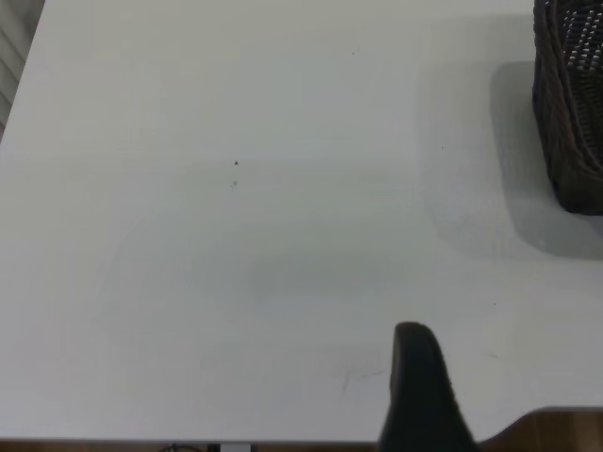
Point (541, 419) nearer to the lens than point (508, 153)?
Yes.
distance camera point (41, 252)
47.5 cm.
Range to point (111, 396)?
42.1 cm.
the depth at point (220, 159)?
51.1 cm.
